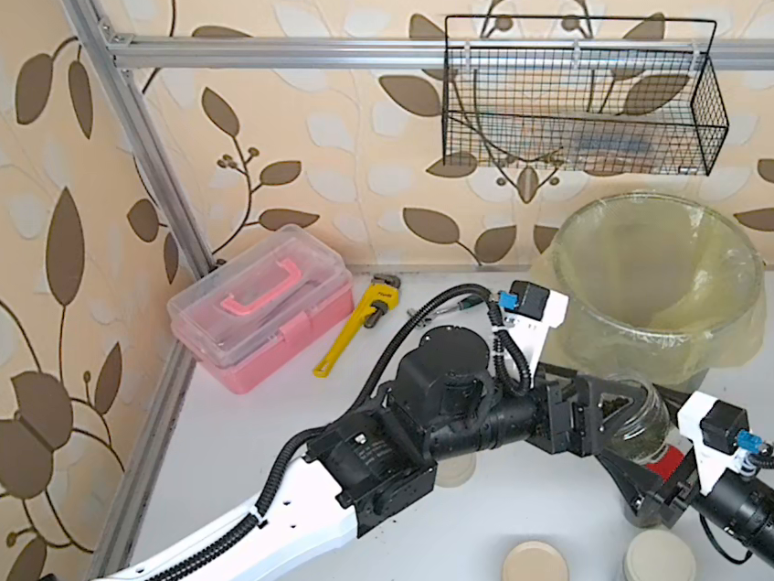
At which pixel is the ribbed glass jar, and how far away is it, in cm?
(635, 434), 61.2 cm
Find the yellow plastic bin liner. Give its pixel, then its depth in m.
(672, 290), 0.950 m
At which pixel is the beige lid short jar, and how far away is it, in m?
(535, 579), 0.811 m
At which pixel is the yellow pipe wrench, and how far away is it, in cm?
(385, 291), 117.5 cm
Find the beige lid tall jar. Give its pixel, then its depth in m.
(658, 566), 0.760 m
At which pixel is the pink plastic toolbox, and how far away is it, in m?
(247, 319), 1.014 m
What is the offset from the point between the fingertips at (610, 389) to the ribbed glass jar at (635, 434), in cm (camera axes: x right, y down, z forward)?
1.4, 3.7, -4.4
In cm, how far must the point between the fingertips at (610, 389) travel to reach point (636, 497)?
10.4
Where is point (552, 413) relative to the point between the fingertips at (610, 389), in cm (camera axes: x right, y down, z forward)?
-6.6, 1.4, -8.6
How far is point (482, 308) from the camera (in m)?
1.181
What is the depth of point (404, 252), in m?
1.236
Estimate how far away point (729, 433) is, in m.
0.520
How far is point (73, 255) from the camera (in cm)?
91.0
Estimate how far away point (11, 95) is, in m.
0.780
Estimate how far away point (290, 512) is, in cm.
48.4
